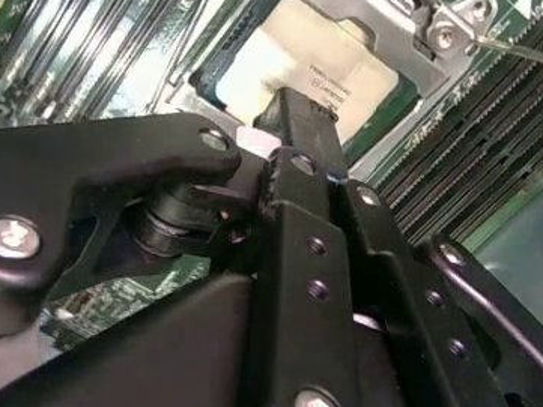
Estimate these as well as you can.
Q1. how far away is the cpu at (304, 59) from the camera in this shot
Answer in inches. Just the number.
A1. 6.7

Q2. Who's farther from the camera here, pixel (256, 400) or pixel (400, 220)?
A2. pixel (400, 220)

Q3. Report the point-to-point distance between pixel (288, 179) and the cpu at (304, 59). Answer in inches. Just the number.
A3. 2.6

